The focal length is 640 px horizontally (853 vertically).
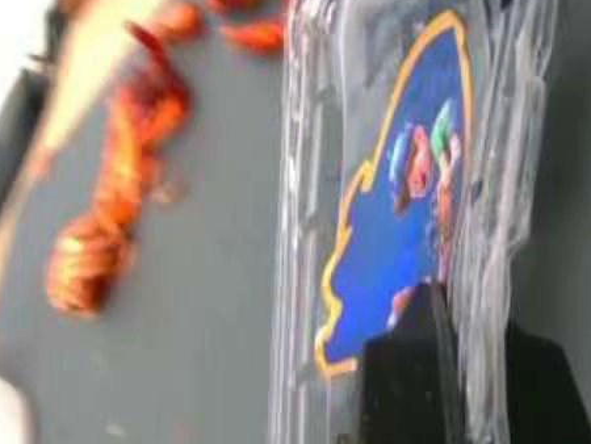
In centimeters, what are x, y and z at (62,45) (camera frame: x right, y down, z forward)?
(-24.5, -13.9, 74.7)

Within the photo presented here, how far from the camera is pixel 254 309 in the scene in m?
0.265

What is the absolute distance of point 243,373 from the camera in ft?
0.834

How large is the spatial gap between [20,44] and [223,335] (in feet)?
2.177

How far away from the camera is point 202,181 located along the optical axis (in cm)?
34.4

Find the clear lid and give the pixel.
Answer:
(394, 218)

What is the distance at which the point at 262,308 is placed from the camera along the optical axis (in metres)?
0.260

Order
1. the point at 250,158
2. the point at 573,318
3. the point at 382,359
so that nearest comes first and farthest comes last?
the point at 382,359
the point at 573,318
the point at 250,158

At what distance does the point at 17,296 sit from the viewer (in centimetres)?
54.4

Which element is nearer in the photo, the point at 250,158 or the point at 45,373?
the point at 250,158

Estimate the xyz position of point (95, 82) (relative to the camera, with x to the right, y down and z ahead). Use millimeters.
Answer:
(-171, -89, 601)

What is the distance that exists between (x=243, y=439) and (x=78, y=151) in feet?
1.205

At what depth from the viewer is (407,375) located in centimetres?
11.0

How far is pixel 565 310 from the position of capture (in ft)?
0.490

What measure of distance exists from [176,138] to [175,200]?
38mm

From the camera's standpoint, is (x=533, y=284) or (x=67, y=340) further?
(x=67, y=340)

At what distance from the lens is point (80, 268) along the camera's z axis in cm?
37.5

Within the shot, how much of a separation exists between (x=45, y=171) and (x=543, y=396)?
58.8cm
